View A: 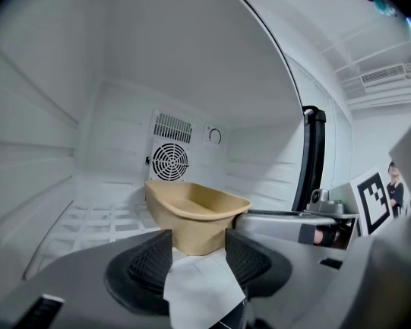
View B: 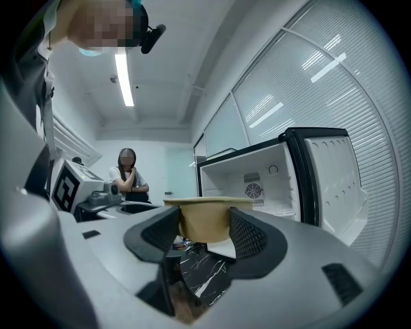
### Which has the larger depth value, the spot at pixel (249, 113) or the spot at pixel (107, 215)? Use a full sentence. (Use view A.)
Of the spot at pixel (249, 113) and the spot at pixel (107, 215), the one with the larger depth is the spot at pixel (249, 113).

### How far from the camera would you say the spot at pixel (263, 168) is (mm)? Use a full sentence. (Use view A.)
The photo places the spot at pixel (263, 168) at a depth of 261 millimetres.

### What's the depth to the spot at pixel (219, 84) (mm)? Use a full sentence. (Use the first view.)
The distance from the camera to the spot at pixel (219, 84) is 168 millimetres.

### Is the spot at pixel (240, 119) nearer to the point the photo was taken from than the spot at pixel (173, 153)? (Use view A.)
No

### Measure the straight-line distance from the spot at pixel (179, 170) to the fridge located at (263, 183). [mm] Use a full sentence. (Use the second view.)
The distance of the spot at pixel (179, 170) from the fridge located at (263, 183) is about 2423 millimetres.

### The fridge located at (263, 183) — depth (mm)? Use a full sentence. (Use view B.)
The z-distance from the camera to the fridge located at (263, 183) is 459 millimetres.

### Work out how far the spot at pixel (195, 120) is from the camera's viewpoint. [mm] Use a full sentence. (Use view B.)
Measured from the camera, the spot at pixel (195, 120) is 2776 millimetres away.

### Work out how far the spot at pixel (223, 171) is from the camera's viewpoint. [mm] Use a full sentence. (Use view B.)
The range from the camera to the spot at pixel (223, 171) is 561 millimetres.

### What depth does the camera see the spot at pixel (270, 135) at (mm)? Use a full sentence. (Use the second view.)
The spot at pixel (270, 135) sits 783 millimetres from the camera.

